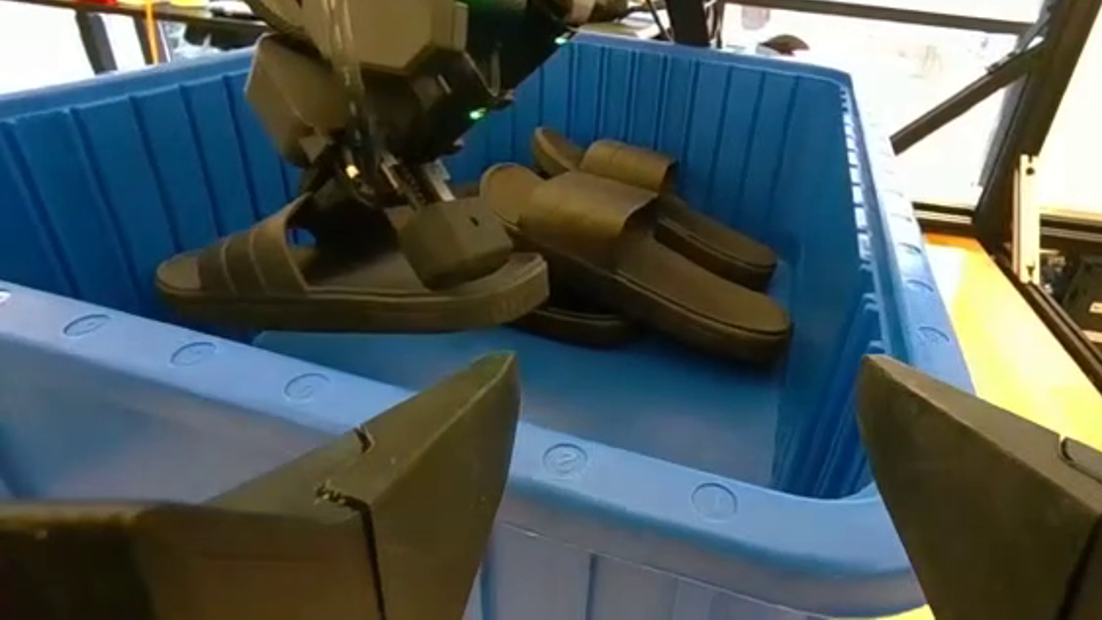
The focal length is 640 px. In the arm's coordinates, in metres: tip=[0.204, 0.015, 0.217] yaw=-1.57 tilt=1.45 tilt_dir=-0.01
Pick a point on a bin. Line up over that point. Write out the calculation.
Bin: at (693, 511)
Where the gripper would land: (669, 504)
Gap right in the picture ≈ 0.005 m
Gap up in the picture ≈ -0.001 m
Picture right, in the arm's axes = (cos(yaw), sin(yaw)) = (cos(-1.57), sin(-1.57)) = (0.001, -1.000)
Picture up, in the arm's axes = (-sin(yaw), cos(yaw)) = (1.000, 0.001)
Move = gap right · picture right + gap up · picture up = 0.005 · (0.001, -1.000) + (-0.001) · (1.000, 0.001) = (-0.001, -0.005) m
Goal = tip + move = (0.204, 0.015) + (-0.001, -0.005) = (0.203, 0.010) m
Distance to move = √((-0.001)² + (-0.005)²) = 0.005 m
Lined up already (within 0.02 m)? 0.005 < 0.02, so yes
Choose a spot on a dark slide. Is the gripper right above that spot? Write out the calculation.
Dark slide: at (580, 218)
Where the gripper would land: (669, 504)
Gap right in the picture ≈ -0.038 m
Gap up in the picture ≈ 0.347 m
Picture right, in the arm's axes = (cos(yaw), sin(yaw)) = (cos(-1.57), sin(-1.57)) = (0.001, -1.000)
Picture up, in the arm's axes = (-sin(yaw), cos(yaw)) = (1.000, 0.001)
Move = gap right · picture right + gap up · picture up = -0.038 · (0.001, -1.000) + 0.347 · (1.000, 0.001) = (0.347, 0.038) m
Goal = tip + move = (0.204, 0.015) + (0.347, 0.038) = (0.551, 0.053) m
Distance to move = √(0.347² + 0.038²) = 0.349 m
Lined up (within 0.02 m)? 0.349 ≥ 0.02, so no
